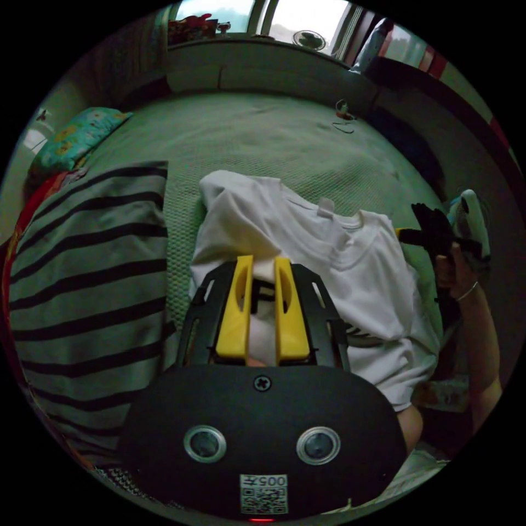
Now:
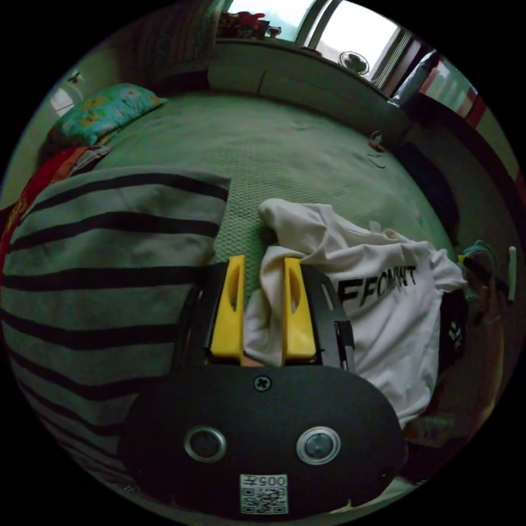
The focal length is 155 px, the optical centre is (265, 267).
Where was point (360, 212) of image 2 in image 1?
[319, 171]
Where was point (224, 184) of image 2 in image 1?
[162, 165]
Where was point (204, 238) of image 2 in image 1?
[145, 205]
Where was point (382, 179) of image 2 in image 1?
[349, 142]
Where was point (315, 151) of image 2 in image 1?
[272, 127]
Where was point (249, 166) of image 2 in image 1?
[203, 152]
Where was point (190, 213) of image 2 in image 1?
[135, 190]
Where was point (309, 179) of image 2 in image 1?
[262, 152]
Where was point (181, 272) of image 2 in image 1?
[127, 229]
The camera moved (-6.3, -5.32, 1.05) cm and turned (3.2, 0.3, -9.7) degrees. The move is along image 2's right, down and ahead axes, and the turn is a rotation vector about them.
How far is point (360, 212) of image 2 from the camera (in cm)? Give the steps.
Match in image 1: (319, 171)
Lens distortion: too large to triangulate
Depth by eye ≈ 30.7 cm
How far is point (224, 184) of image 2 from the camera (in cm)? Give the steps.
Match in image 1: (162, 165)
Lens distortion: too large to triangulate
Depth by eye ≈ 13.4 cm
